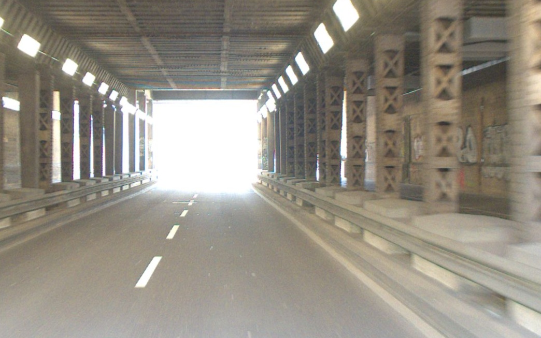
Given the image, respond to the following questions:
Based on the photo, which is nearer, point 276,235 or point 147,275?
point 147,275

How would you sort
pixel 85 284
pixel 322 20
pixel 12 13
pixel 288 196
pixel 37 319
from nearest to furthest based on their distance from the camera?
pixel 37 319 < pixel 85 284 < pixel 12 13 < pixel 322 20 < pixel 288 196

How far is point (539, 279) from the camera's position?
21.0 feet

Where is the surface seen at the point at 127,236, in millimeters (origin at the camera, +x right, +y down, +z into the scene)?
(-2848, 1274, 16560)

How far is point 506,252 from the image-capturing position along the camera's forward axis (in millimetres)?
8643

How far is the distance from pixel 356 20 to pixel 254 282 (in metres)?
7.01

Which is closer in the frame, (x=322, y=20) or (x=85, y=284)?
(x=85, y=284)

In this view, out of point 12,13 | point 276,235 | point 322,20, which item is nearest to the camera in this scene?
point 276,235

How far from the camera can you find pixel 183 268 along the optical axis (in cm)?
1154

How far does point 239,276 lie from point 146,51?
53.9ft

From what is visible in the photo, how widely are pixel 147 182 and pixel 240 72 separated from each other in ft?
58.7

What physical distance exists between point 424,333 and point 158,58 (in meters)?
21.8

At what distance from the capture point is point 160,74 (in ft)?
109

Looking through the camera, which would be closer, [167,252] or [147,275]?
[147,275]

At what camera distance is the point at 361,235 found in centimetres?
1488

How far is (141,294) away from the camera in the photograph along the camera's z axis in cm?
931

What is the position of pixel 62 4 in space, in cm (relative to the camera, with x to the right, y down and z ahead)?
(-444, -335, 1767)

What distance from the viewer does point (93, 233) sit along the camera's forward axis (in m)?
17.4

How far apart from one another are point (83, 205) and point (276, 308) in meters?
17.4

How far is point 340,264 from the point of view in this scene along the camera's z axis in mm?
12170

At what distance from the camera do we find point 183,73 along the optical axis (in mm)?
32990

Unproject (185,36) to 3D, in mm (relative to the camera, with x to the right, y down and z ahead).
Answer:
(-2369, -3504, 23068)

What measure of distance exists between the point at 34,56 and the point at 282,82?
13.7 metres
